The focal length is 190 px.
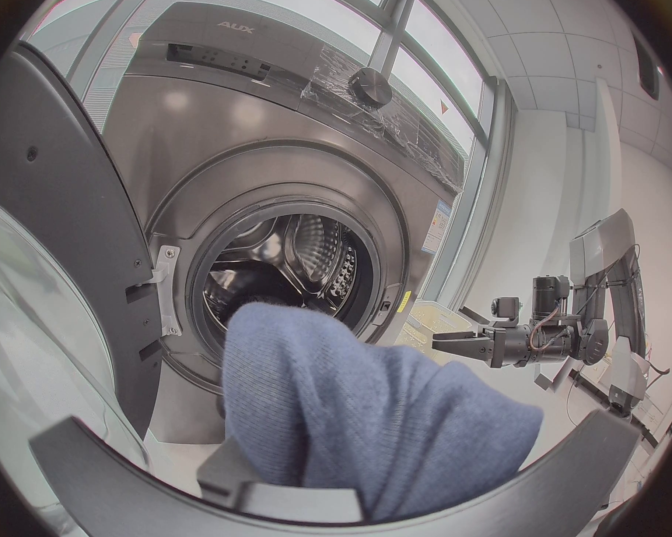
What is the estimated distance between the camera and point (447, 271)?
1844 millimetres

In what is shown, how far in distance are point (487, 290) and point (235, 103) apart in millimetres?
2674

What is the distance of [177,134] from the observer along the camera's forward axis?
0.426 ft

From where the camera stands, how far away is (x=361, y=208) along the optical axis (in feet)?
0.90

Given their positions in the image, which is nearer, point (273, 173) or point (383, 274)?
point (273, 173)

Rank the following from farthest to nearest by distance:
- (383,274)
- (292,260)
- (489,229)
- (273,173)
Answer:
(489,229)
(292,260)
(383,274)
(273,173)

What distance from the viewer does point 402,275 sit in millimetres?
379

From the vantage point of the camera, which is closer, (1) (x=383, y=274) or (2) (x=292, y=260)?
(1) (x=383, y=274)

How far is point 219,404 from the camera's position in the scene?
0.29 metres

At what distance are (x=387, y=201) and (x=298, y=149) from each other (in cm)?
15.7

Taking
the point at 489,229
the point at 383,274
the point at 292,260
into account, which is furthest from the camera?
the point at 489,229

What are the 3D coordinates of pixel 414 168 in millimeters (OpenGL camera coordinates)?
(130, 164, -280)

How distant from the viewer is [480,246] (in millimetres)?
1714

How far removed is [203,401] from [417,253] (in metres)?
0.51

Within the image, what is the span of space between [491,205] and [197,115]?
2.29 m

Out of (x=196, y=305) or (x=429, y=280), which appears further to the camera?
(x=429, y=280)

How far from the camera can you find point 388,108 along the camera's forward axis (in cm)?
21.4

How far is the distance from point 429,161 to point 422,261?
203 millimetres

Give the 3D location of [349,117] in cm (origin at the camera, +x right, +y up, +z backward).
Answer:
(1.7, 18.9, -19.9)

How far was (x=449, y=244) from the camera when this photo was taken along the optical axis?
72.54 inches

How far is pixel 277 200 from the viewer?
0.21 metres

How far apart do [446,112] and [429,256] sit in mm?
1742

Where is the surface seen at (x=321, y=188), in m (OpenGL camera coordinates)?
(-0.019, 0.104, -0.235)
